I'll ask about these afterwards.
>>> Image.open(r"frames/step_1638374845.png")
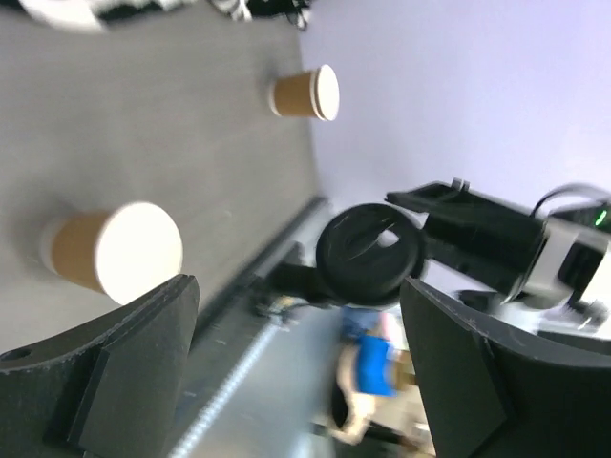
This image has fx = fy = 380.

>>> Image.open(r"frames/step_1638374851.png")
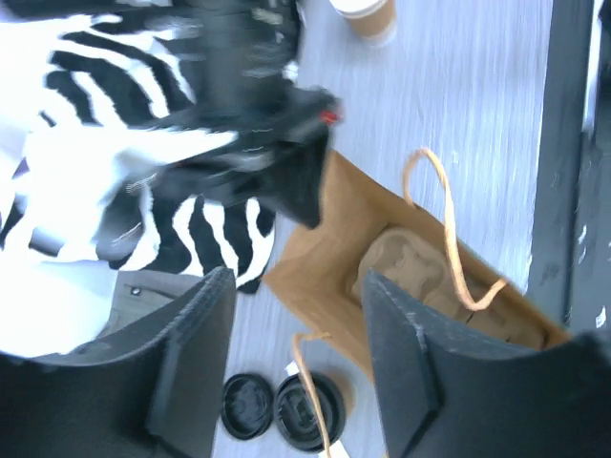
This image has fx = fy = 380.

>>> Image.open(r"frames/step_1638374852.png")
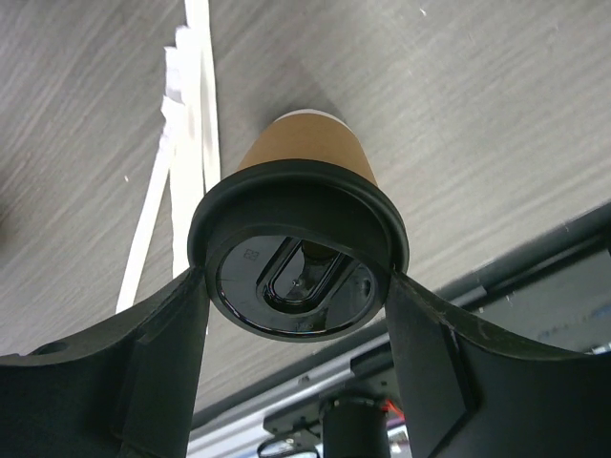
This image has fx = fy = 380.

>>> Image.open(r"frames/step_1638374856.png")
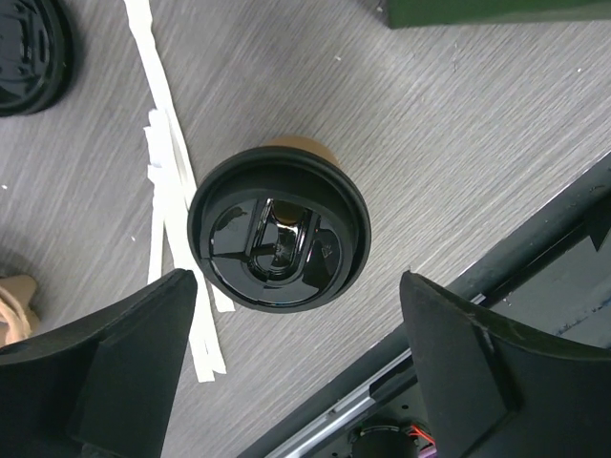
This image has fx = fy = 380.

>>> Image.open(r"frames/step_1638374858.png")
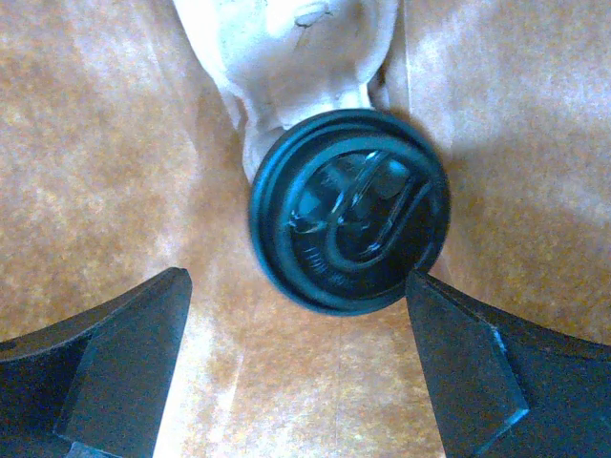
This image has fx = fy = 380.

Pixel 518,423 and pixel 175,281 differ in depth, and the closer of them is pixel 518,423.
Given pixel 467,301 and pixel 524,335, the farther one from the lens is pixel 467,301.
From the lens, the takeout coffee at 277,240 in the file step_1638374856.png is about 16.7 cm away.
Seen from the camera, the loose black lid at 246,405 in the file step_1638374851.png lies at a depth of 55.2 cm.
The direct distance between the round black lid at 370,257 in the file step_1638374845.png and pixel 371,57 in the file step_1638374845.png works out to 59.2 cm.
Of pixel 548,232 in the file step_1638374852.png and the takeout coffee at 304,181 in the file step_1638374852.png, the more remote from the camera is pixel 548,232 in the file step_1638374852.png.
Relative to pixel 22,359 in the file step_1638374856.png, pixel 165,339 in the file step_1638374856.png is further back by 5.4 cm.
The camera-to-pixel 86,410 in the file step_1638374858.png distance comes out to 7.7 cm.
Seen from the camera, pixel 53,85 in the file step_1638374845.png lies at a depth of 32.9 cm.
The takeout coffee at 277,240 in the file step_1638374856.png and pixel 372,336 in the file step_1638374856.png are 19.4 cm apart.
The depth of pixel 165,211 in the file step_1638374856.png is 28.0 cm.
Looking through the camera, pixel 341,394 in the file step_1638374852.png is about 36.6 cm away.
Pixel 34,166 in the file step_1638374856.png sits 27.4 cm from the camera.
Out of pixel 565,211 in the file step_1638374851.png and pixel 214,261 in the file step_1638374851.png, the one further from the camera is pixel 214,261 in the file step_1638374851.png.
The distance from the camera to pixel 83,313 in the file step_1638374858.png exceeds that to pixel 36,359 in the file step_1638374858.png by 3.2 cm.
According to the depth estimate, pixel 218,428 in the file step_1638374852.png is 42.6 cm from the camera.
